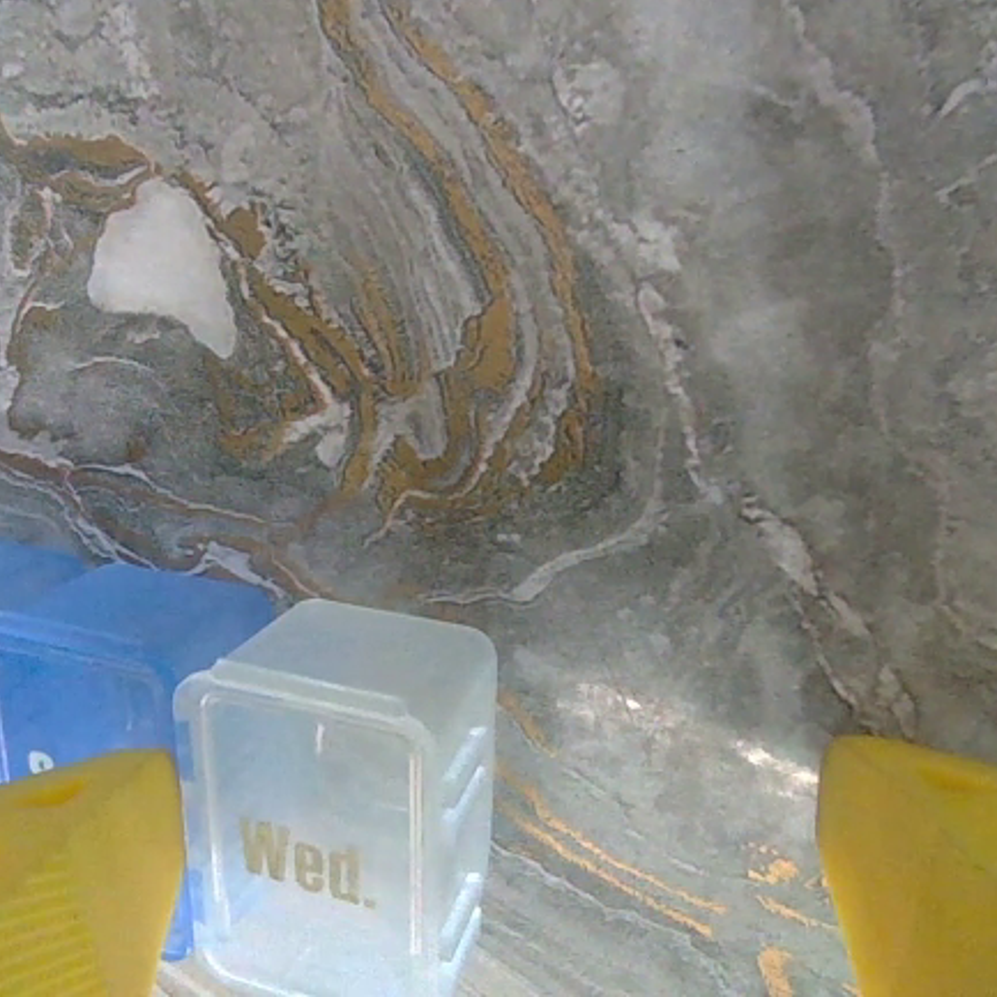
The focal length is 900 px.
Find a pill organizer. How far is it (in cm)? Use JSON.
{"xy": [337, 737], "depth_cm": 8.4}
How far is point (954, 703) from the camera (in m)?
0.09
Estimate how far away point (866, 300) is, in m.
0.08
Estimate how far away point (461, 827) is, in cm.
9.0
